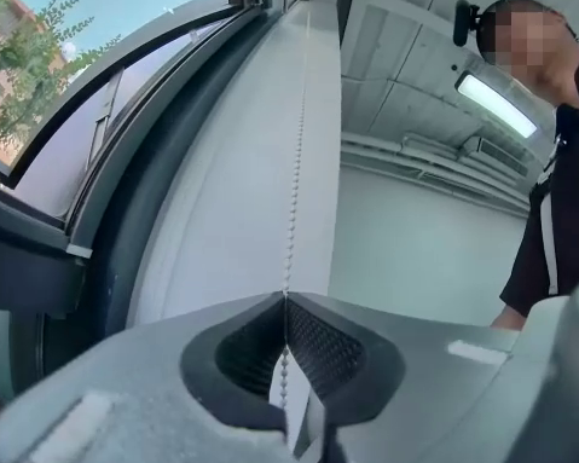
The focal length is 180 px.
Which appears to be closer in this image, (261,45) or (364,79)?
(261,45)

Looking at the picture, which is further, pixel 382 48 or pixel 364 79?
pixel 364 79

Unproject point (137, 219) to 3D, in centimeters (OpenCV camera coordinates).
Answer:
(-17.7, -0.9, 17.4)

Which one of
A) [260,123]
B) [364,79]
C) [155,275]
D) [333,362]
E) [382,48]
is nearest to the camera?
[333,362]

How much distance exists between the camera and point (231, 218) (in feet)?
0.69

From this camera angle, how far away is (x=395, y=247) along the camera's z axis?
1.85 m

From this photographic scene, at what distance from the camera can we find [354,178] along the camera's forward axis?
6.393 ft

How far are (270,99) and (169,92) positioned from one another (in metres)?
0.17

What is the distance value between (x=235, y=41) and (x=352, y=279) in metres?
1.90

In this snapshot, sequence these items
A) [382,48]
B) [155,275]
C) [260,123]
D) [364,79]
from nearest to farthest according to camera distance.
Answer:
[155,275] < [260,123] < [382,48] < [364,79]

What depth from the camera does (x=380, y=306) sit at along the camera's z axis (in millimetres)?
1747

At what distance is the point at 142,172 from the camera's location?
178mm

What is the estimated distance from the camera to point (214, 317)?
0.259ft

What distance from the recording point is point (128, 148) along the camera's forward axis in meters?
0.16

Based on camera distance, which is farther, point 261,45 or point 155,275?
point 261,45

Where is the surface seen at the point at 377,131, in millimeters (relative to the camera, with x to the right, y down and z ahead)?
(993, -1079, 1728)

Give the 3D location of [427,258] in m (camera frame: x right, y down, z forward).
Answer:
(1.572, 0.342, 1.849)

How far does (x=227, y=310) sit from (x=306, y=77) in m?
0.41

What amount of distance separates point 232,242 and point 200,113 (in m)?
0.21

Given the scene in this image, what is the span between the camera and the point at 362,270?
1.79 meters

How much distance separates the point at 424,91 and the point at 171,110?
198.7 cm

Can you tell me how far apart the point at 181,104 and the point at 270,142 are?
5.87 inches

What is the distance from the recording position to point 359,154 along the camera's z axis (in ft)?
5.58
